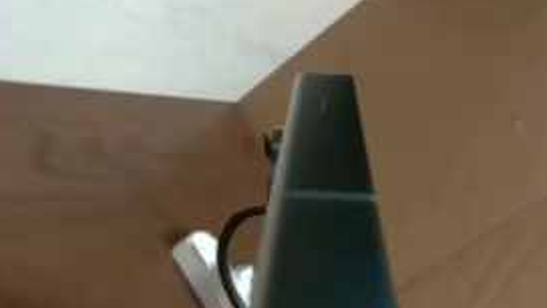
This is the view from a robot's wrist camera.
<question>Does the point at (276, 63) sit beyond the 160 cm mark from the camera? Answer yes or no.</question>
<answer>No</answer>
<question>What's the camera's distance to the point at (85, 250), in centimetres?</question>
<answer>58.8 cm from the camera.</answer>
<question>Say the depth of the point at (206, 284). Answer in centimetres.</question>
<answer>The camera is 67.5 cm from the point at (206, 284).</answer>
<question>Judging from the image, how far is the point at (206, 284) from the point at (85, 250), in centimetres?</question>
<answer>Roughly 13.9 cm.</answer>
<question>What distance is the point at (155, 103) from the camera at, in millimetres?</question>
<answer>Maybe 892 mm.</answer>
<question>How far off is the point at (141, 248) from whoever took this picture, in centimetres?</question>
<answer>Around 65.9 cm.</answer>
